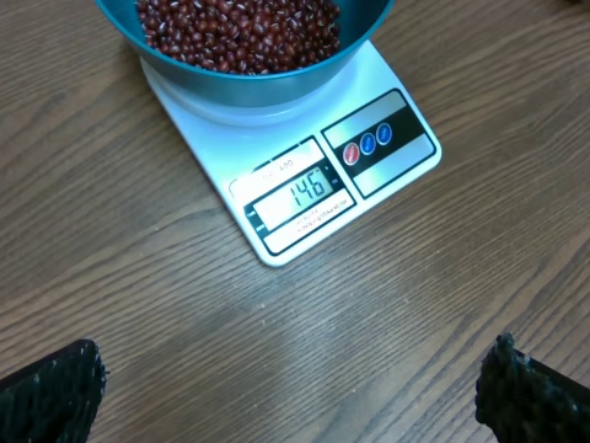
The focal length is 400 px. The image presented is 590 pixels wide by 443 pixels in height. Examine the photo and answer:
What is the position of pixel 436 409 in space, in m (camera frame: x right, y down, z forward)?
(0.093, 0.123, 0.259)

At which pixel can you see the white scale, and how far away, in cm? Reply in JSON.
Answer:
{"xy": [298, 198], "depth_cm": 26.3}

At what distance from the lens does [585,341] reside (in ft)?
0.914

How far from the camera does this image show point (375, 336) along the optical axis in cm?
26.5

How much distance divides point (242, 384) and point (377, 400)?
0.088 m

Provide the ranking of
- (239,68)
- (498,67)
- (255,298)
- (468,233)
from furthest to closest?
(498,67) > (468,233) > (255,298) > (239,68)

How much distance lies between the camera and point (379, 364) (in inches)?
10.30

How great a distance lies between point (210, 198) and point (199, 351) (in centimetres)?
10.1

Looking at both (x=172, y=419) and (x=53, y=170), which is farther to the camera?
(x=53, y=170)

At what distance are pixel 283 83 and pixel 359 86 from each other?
101 mm

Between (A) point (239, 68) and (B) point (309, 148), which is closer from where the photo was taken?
(A) point (239, 68)

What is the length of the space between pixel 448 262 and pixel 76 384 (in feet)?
0.821

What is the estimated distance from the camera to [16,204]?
0.263 m

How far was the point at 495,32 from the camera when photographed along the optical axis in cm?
33.1

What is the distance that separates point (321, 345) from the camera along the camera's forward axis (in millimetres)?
261

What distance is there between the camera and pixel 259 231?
0.842 feet

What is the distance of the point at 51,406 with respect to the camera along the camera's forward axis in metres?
0.078

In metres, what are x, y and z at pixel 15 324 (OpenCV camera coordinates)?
(-0.173, 0.063, 0.246)
